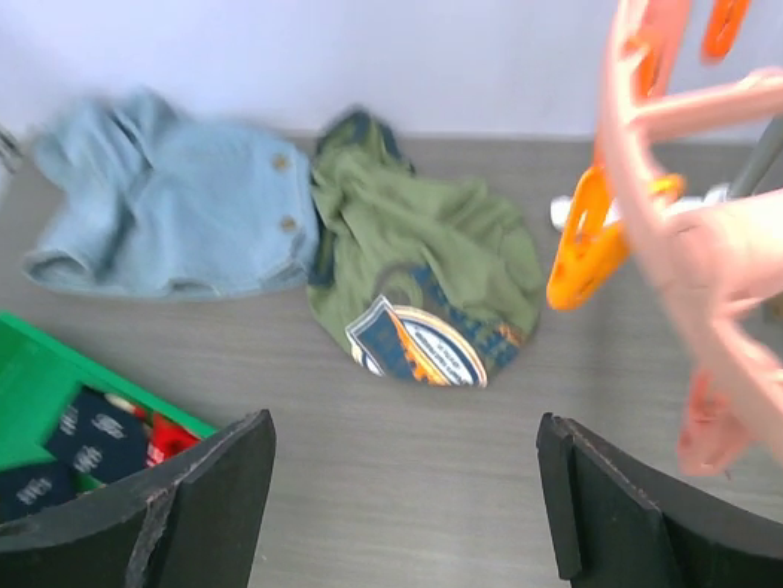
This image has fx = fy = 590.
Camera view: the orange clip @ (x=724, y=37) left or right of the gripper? Right.
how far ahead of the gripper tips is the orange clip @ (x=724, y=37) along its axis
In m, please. Around 0.236 meters.
